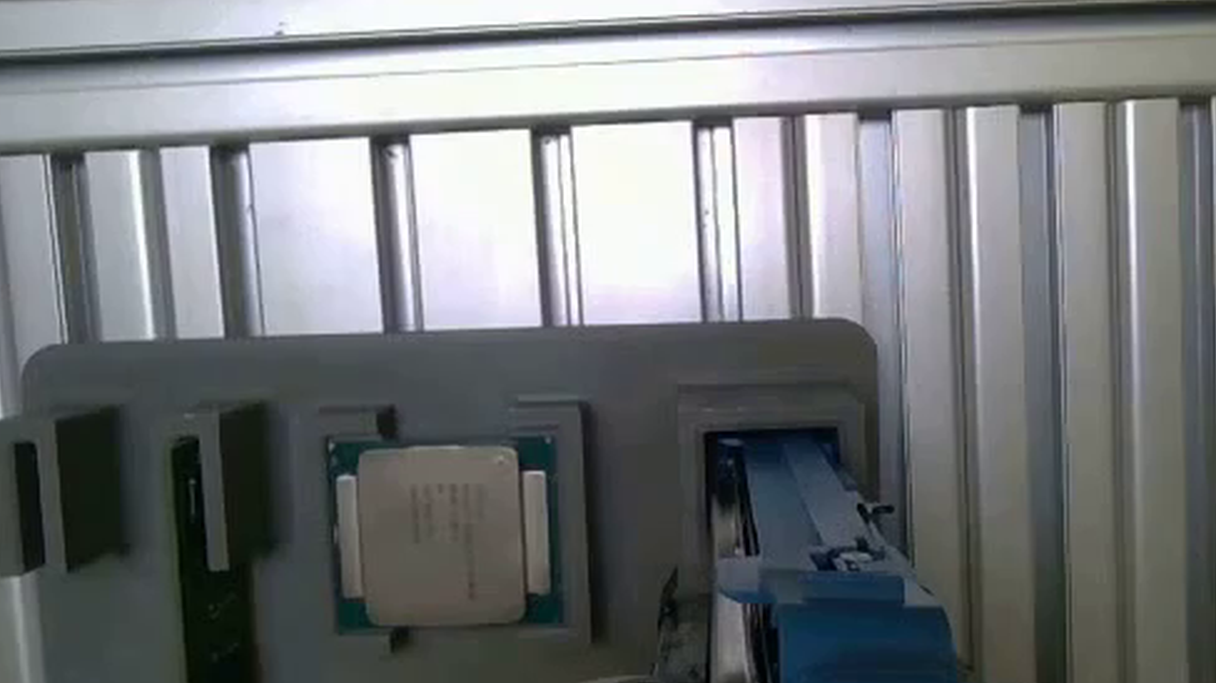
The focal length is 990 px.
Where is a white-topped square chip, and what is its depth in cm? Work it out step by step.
Position in the image: (437, 504)
Opposite edges: (438, 446), (444, 623)
Apparent span = √((444 - 438)² + (623 - 446)²) = 177 px
True span ≈ 4.1 cm
Depth = focal length × true span / apparent span = 990 × 4.1 / 177 = 22.9 cm
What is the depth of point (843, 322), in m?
0.238
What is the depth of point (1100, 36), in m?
0.245
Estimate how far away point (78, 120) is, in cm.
23.7
